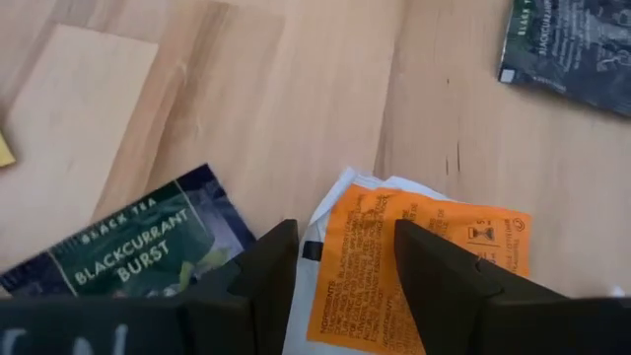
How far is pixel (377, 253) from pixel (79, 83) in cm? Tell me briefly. Straight line: 12.2 cm.
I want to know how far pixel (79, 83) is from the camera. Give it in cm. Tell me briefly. 11.6 cm or so.
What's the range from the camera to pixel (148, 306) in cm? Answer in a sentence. It's 3.5 cm away.
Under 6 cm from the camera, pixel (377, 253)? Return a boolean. false
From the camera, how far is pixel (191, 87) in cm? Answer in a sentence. It's 11.9 cm away.
